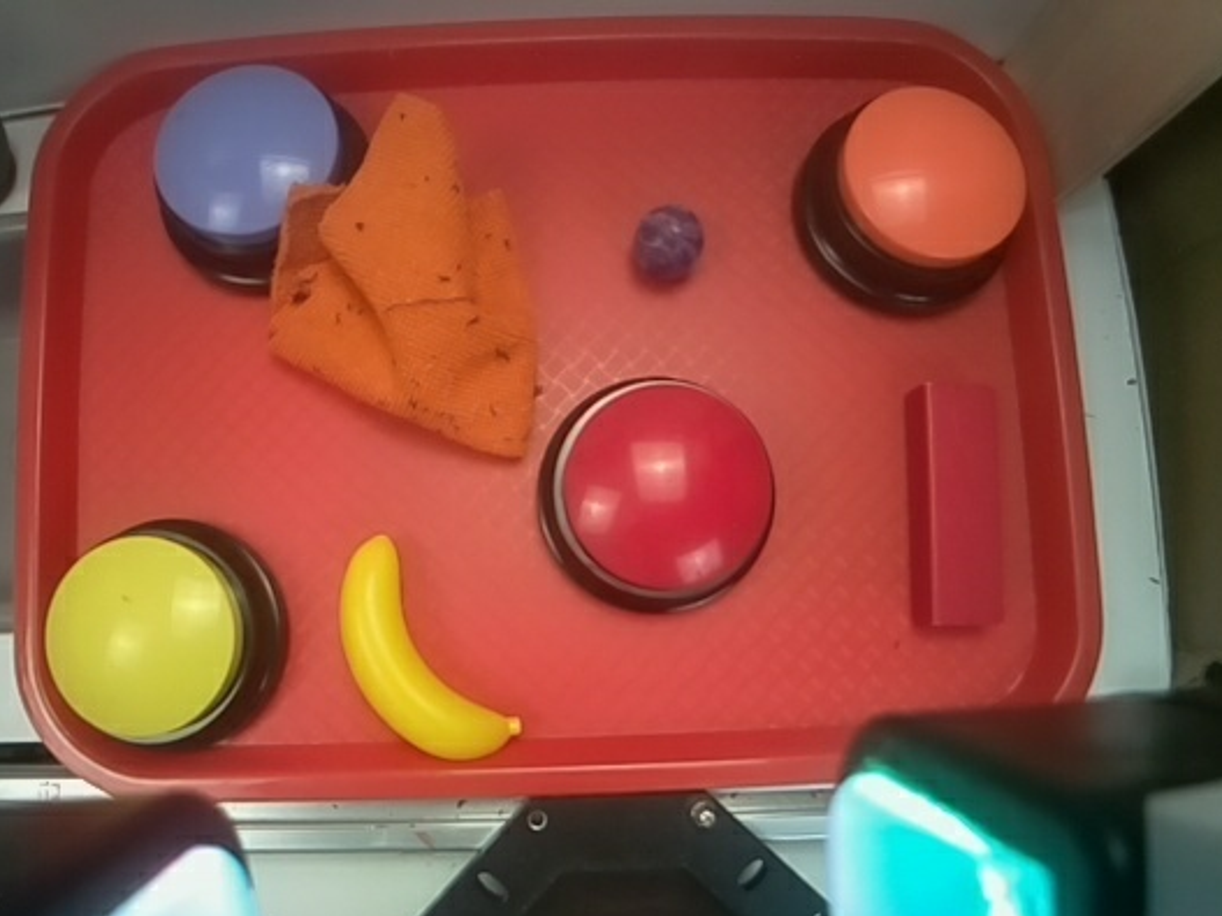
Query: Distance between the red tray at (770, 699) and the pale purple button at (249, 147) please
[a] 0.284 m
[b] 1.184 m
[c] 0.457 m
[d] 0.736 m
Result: [a]
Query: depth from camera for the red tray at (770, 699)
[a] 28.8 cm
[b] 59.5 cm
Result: [a]
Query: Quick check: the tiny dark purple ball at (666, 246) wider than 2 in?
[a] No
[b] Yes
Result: [a]
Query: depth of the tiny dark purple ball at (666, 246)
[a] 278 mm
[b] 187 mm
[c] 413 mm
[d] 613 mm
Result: [a]
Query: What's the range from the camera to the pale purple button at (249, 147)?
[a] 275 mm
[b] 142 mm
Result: [a]
